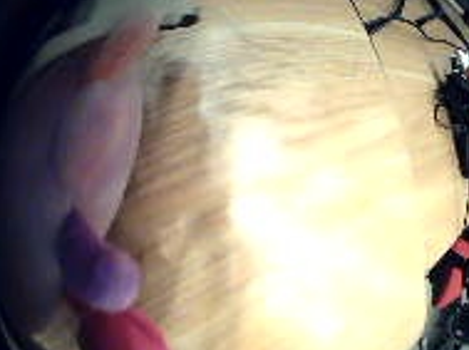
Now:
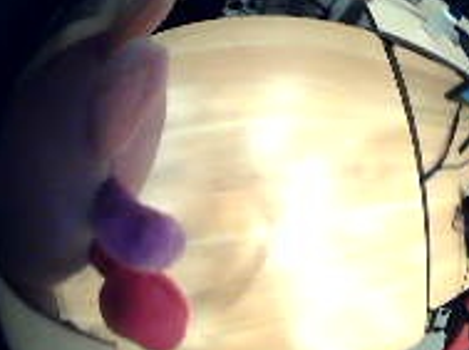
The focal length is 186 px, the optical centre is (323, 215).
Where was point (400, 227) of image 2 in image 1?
[312, 72]
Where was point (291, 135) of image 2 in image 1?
out of view
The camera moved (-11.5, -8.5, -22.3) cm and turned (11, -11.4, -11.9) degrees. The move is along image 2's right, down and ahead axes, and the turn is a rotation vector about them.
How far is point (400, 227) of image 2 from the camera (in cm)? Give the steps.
In image 1: (312, 72)
Lens distortion: too large to triangulate
Depth by eye ≈ 32.9 cm
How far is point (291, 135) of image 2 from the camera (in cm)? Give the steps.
In image 1: out of view, so can't triangulate
Depth by eye ≈ 26.7 cm
